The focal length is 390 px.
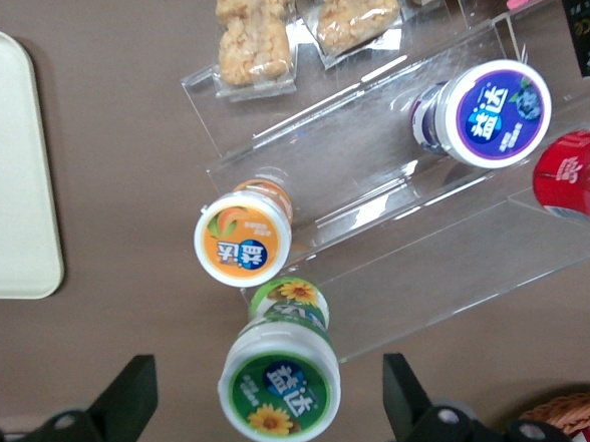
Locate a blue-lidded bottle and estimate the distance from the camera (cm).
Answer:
(499,113), 19.9 cm

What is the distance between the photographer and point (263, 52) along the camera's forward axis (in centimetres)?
30.5

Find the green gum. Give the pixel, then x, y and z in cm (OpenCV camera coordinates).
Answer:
[280,386], at (-0.6, 7.3, 16.9)

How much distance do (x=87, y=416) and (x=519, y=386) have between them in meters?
0.457

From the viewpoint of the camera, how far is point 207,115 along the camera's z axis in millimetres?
375

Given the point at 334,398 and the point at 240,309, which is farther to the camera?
the point at 240,309

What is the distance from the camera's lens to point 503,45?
341mm

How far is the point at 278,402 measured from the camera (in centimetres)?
17.1

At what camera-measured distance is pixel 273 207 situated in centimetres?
22.0

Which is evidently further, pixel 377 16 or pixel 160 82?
pixel 160 82

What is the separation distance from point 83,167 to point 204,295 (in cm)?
17.9

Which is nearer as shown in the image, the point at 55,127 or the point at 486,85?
the point at 486,85

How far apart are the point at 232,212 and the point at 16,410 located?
17.54 inches

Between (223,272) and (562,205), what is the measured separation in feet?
0.625

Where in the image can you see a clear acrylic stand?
(393,194)

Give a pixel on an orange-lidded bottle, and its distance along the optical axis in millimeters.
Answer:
(244,247), 220 millimeters

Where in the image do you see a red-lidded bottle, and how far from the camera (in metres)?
[574, 175], 0.192 metres

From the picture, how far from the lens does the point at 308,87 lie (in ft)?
1.190

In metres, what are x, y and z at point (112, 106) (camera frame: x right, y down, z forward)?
(-0.178, -0.112, 0.379)

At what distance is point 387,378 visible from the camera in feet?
0.418

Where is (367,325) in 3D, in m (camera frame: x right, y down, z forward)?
(0.077, 0.111, 0.409)

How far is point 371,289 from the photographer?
1.315 ft
